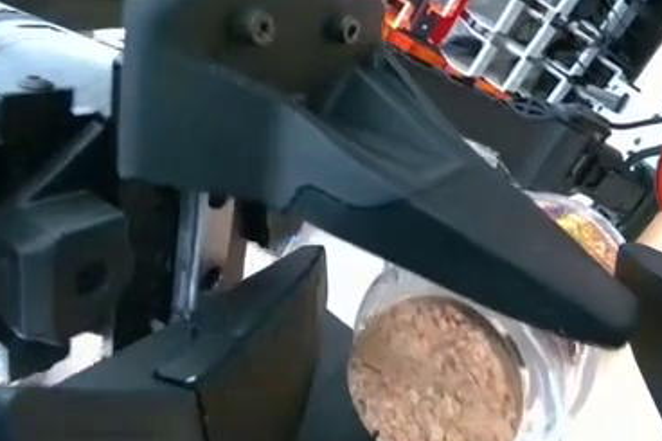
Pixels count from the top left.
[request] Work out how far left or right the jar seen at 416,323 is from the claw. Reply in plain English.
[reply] It comes to 0.4 inches left.
